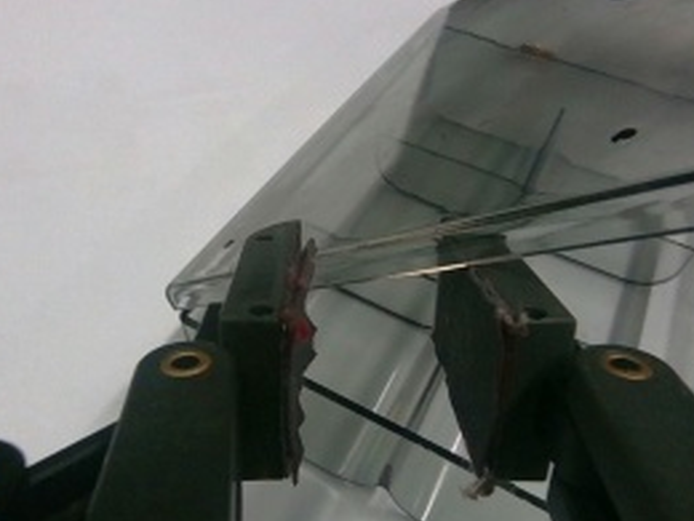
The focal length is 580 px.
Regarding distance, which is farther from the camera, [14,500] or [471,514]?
[471,514]

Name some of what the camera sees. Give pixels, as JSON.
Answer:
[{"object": "lid", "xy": [556, 108]}]

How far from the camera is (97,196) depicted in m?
0.235

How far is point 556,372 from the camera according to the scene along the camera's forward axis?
76mm

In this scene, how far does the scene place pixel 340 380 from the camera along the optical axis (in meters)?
0.184

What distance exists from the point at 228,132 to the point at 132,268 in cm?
8.9

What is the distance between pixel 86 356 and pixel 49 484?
0.443 ft

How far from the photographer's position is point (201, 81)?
0.296 metres

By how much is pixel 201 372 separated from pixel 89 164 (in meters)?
0.211

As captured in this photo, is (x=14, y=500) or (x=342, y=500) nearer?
(x=14, y=500)

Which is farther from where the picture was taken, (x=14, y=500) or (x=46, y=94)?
(x=46, y=94)

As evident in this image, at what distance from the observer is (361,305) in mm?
204

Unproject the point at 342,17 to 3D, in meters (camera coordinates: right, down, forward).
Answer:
(-0.003, -0.147, 0.349)

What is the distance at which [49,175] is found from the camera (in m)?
0.242

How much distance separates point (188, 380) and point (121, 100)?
25.1 cm

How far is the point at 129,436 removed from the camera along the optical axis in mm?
60

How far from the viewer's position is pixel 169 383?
0.068 metres

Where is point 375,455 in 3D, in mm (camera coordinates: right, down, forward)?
(8, 56, 169)
